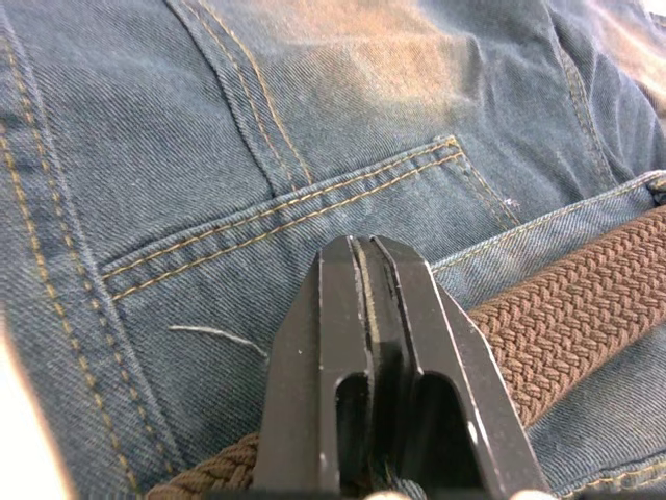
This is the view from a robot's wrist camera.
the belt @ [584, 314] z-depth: 9 cm
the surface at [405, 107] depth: 14 cm
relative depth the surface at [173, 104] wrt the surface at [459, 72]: -6 cm
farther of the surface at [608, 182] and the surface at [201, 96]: The surface at [608, 182]
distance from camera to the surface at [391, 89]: 14 cm
